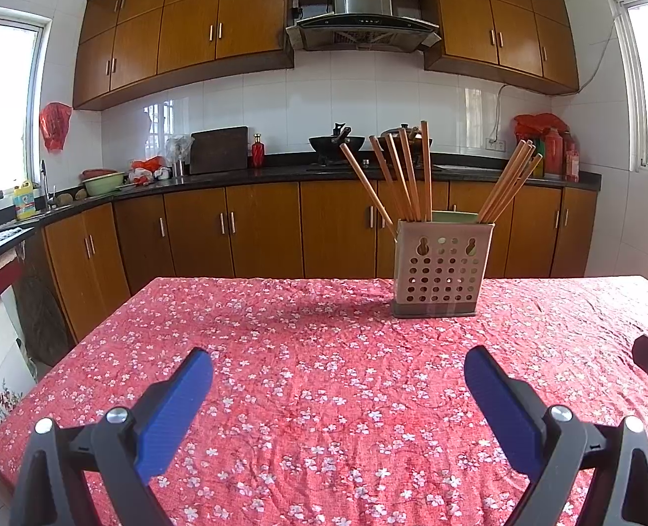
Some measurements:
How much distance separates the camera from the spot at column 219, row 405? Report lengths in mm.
278 mm
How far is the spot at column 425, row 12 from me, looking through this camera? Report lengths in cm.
150.8 cm
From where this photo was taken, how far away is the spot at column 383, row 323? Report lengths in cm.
42.6 cm
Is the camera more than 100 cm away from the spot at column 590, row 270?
Yes
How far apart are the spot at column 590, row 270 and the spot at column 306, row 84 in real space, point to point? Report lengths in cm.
238.0 cm
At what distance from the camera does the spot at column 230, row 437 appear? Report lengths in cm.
24.0 cm
